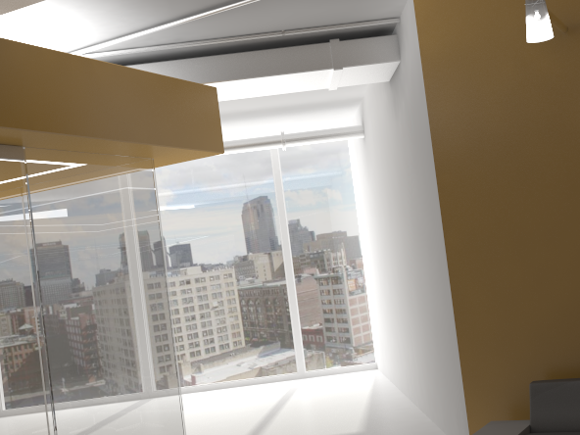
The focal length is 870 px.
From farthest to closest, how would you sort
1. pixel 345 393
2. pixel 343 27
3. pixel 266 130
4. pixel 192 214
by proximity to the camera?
1. pixel 192 214
2. pixel 266 130
3. pixel 345 393
4. pixel 343 27

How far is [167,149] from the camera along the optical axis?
8.41 meters

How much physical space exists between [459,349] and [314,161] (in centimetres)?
864

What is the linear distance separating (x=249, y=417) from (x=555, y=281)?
19.3 feet

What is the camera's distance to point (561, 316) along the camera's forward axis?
769cm

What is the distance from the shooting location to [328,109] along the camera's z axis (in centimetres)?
1397

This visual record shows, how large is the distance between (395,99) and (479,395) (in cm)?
376

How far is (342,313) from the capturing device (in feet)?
53.2

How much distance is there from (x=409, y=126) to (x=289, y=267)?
281 inches

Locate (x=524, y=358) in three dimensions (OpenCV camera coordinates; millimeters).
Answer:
(2138, 1281, 7848)

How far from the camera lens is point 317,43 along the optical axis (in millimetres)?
9528

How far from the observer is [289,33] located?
9.24 meters

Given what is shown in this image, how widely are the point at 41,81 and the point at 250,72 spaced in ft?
9.90

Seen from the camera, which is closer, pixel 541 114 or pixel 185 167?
pixel 541 114

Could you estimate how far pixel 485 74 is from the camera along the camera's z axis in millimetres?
8032

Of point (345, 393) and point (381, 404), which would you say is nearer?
point (381, 404)

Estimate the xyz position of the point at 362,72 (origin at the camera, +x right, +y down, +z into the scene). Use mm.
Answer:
(816, -1631, 9872)

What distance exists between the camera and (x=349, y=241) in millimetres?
16300

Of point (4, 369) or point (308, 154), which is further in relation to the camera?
point (308, 154)

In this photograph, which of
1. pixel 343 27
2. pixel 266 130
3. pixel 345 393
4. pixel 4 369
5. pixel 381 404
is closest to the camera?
pixel 4 369

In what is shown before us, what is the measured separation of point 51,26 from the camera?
8.18 meters

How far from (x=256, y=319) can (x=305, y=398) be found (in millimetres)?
2960

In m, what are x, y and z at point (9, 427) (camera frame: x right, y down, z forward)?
(-2.20, 1.65, 6.79)
